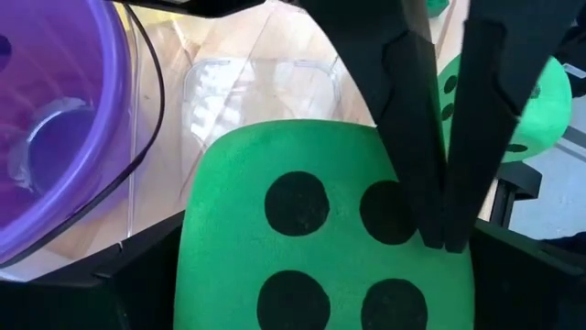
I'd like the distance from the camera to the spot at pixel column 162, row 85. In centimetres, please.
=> 27.2
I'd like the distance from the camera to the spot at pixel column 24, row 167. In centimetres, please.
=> 22.8
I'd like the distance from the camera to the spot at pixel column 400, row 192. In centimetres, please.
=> 7.6
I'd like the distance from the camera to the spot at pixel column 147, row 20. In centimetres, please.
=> 28.3
